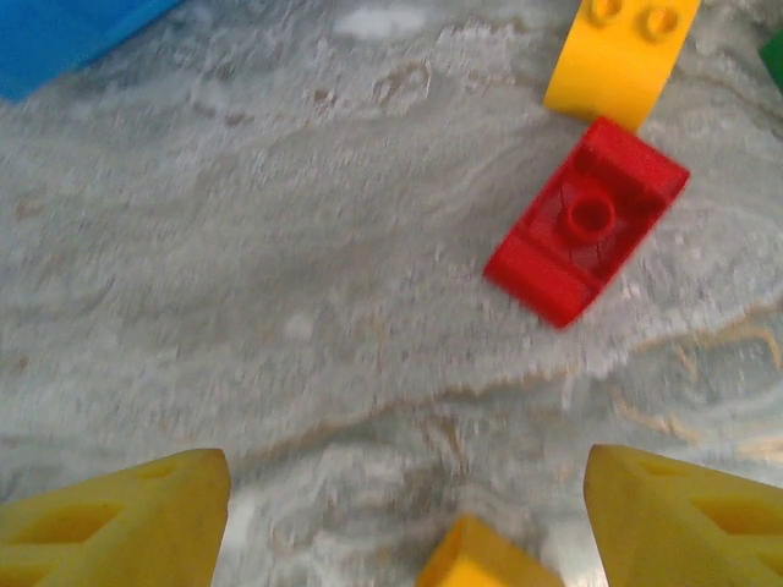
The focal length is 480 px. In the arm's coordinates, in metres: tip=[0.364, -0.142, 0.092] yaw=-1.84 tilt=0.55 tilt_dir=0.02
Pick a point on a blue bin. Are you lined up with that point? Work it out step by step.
Blue bin: at (50, 37)
Where the gripper would land: (440, 412)
Offset right in the image ≈ -0.120 m
Offset up in the image ≈ 0.122 m
Image right, in the arm's axes = (cos(yaw), sin(yaw)) = (cos(-1.84), sin(-1.84)) = (-0.266, -0.964)
Image up, in the arm's axes = (-sin(yaw), cos(yaw)) = (0.964, -0.266)
Move = offset right × image right + offset up × image up = -0.120 × (-0.266, -0.964) + 0.122 × (0.964, -0.266) = (0.150, 0.083) m
Target = tip + move = (0.364, -0.142) + (0.150, 0.083) = (0.514, -0.059) m
Length of the move = √(0.150² + 0.083²) = 0.171 m
Lined up (within 0.02 m)? 0.171 ≥ 0.02, so no
